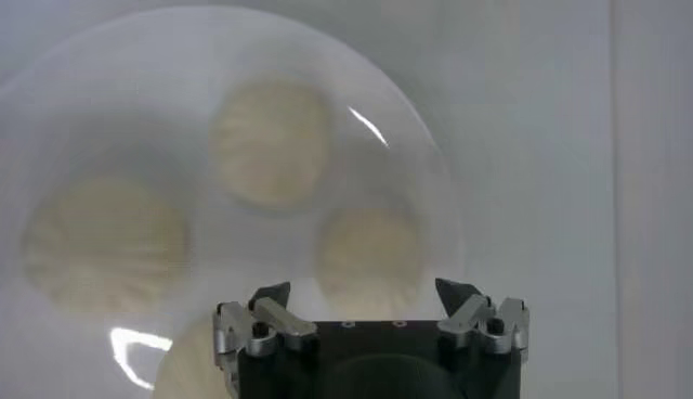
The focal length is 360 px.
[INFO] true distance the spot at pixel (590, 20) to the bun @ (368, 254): 12.3 inches.
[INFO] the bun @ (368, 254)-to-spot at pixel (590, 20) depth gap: 3.0 inches.
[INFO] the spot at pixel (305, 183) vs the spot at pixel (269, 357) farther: The spot at pixel (305, 183).
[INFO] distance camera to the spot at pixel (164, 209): 8.9 inches.
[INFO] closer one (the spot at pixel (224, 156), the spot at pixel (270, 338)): The spot at pixel (270, 338).
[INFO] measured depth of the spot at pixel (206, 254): 9.2 inches.
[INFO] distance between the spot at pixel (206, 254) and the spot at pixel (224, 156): 2.6 inches.
